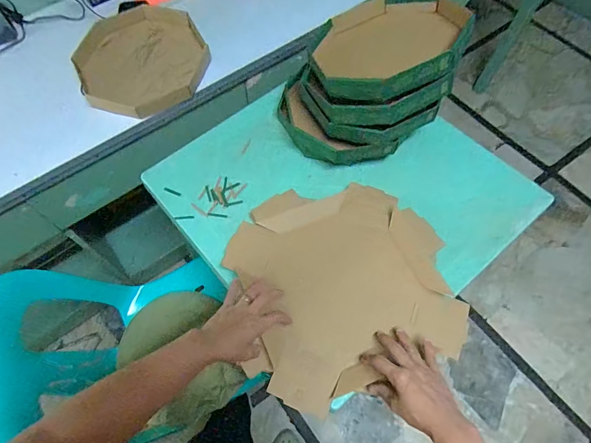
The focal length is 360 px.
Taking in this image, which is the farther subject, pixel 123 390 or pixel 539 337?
pixel 539 337

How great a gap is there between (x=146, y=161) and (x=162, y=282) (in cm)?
31.7

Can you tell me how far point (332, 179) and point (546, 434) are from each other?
1093 millimetres

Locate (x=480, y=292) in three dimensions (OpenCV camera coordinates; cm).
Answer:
(68.0, 26.8, 138.4)

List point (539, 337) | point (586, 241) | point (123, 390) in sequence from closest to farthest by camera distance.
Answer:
point (123, 390) < point (539, 337) < point (586, 241)

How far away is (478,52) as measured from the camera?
1.83 metres

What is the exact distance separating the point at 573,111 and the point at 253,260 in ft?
6.08

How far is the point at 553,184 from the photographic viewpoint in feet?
5.26

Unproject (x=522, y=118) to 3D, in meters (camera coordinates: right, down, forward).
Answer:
(1.044, -0.471, 1.803)

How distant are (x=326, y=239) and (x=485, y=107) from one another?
1577 mm

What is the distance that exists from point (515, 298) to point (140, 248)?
1.39 meters

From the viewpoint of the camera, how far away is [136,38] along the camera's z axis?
86.5 centimetres

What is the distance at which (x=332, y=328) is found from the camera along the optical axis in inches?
23.87

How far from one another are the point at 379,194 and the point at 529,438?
1.03 m

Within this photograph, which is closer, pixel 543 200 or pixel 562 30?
pixel 543 200

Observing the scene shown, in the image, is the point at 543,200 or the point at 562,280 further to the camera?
the point at 562,280

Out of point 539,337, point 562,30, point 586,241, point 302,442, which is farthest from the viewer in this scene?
point 562,30

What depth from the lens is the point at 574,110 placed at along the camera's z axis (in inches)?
70.68

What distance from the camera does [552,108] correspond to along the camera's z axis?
5.904 feet

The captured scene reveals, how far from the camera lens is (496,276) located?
1.40m

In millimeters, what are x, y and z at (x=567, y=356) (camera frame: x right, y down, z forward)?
(930, 468, 1297)

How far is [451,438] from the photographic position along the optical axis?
1.384ft

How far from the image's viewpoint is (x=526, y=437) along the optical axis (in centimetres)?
115.3
